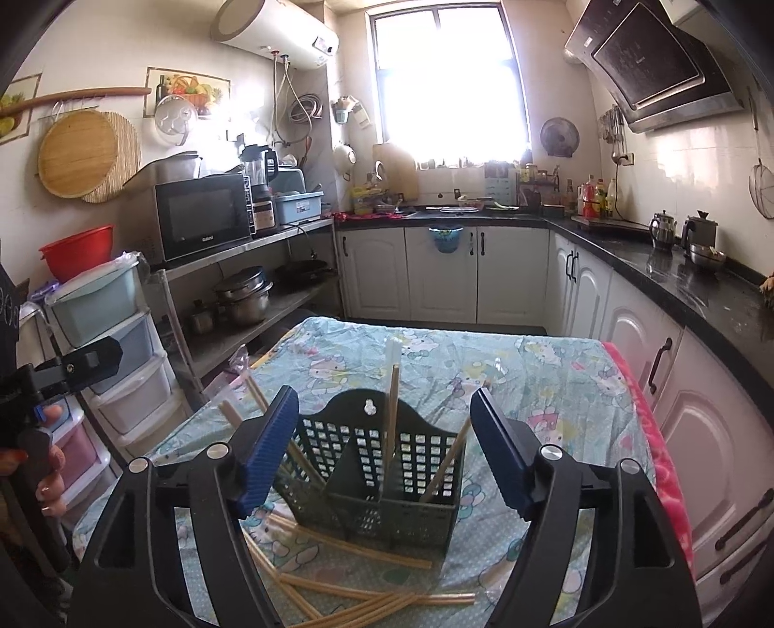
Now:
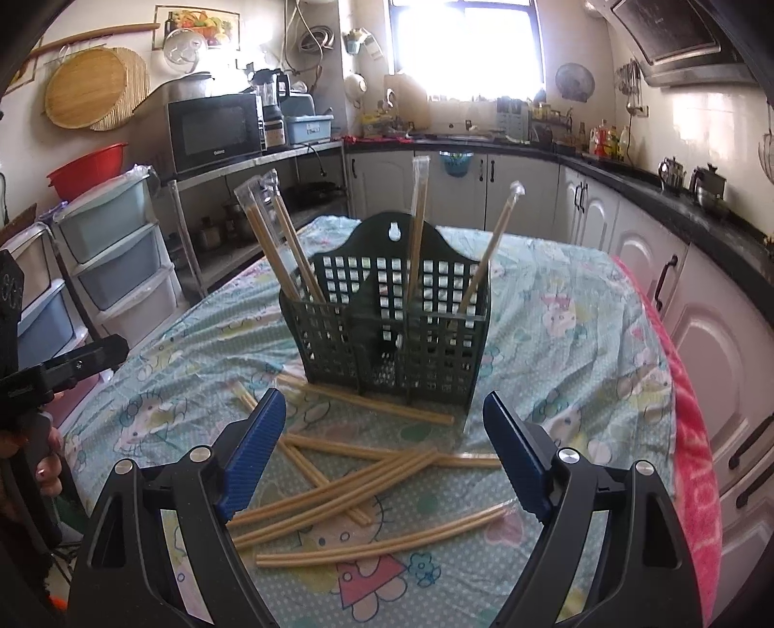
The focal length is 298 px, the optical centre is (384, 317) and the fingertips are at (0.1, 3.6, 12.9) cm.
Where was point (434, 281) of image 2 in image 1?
[411, 450]
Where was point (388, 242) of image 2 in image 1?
[364, 415]
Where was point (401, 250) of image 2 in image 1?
[377, 423]
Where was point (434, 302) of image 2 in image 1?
[413, 465]
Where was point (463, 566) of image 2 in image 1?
out of view
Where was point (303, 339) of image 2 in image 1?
[289, 497]
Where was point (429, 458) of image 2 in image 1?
[409, 600]
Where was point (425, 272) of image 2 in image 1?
[402, 441]
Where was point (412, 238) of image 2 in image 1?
[388, 412]
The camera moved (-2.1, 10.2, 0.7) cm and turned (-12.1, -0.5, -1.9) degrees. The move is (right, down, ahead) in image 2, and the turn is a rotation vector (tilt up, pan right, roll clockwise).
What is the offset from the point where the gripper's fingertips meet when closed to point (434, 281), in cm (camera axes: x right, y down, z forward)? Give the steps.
Match in image 1: (411, 450)
Lens distortion: too large to triangulate
Depth by eye ≈ 27.6 cm
Right of the camera = (x - centre x) * depth / focal length = (434 - 384) * 27.6 / 298 = 4.6 cm
Down from the camera = (y - centre y) * depth / focal length = (281 - 317) * 27.6 / 298 = -3.3 cm
From the fingertips = (right, down, depth) - fingertips = (4.6, -3.3, 27.6) - (0.1, 3.6, 12.9) = (4.5, -6.9, 14.7) cm
Would the fingertips close on that exact spot? no
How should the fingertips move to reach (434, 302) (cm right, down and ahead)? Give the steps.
Match in image 1: (413, 465)
Lens distortion: too large to triangulate
Depth by eye ≈ 28.7 cm
Right of the camera = (x - centre x) * depth / focal length = (434 - 384) * 28.7 / 298 = 4.8 cm
Down from the camera = (y - centre y) * depth / focal length = (302 - 317) * 28.7 / 298 = -1.4 cm
From the fingertips = (right, down, depth) - fingertips = (4.8, -1.4, 28.7) - (0.1, 3.6, 12.9) = (4.7, -5.0, 15.8) cm
Would the fingertips close on that exact spot? no
